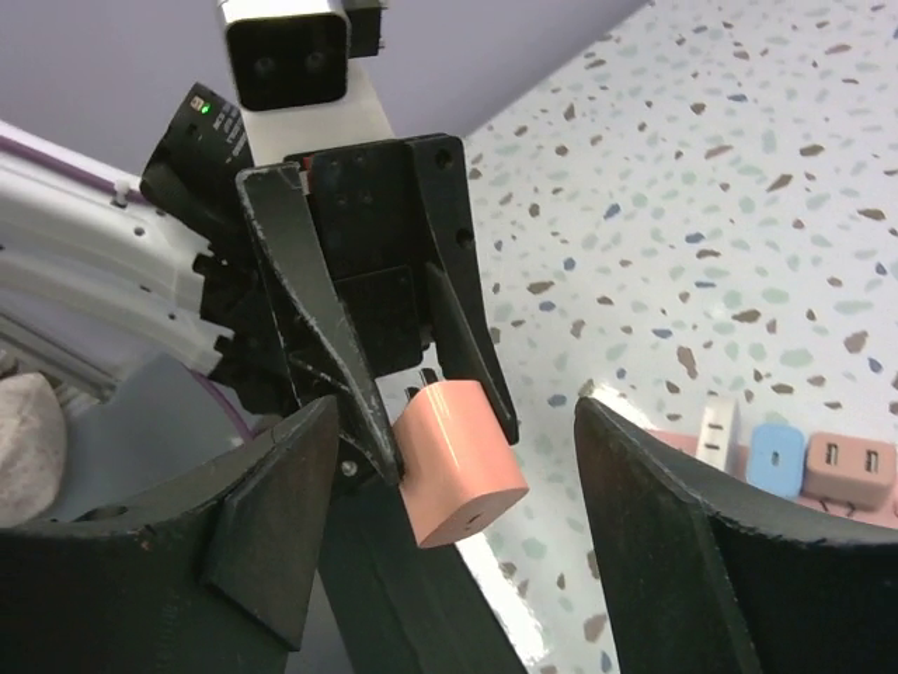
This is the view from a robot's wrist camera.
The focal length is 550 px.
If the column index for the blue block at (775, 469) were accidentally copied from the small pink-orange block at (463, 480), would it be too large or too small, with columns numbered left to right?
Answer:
Too small.
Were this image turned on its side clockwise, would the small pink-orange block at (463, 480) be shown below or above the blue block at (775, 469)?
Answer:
Above.
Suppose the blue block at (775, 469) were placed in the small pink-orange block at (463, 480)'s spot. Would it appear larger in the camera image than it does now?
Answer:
Yes.
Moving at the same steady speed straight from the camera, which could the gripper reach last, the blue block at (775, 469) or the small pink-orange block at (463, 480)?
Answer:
The blue block.
